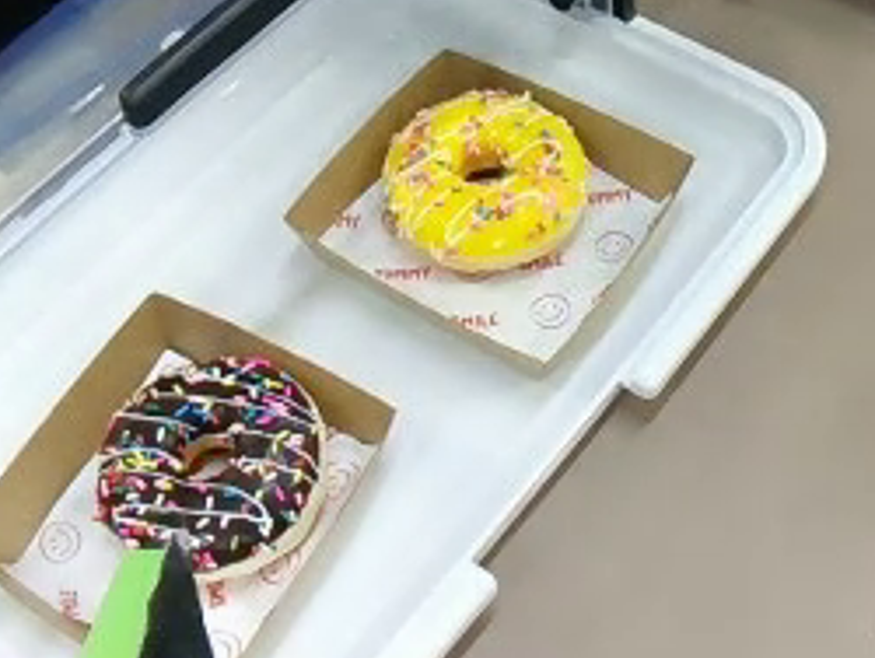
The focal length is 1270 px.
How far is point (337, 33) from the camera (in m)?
0.668
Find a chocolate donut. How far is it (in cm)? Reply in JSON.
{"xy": [208, 474], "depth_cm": 47.2}
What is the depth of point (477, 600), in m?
0.452
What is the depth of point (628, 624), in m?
0.472
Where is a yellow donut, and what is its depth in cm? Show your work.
Position in the image: (488, 169)
Endpoints: (386, 182), (586, 182)
Apparent size = 586 - 386 = 200 px
Physical size ≈ 9.0 cm
Distance = focal length · physical size / apparent size = 1270 · 9.0 / 200 = 57.1 cm
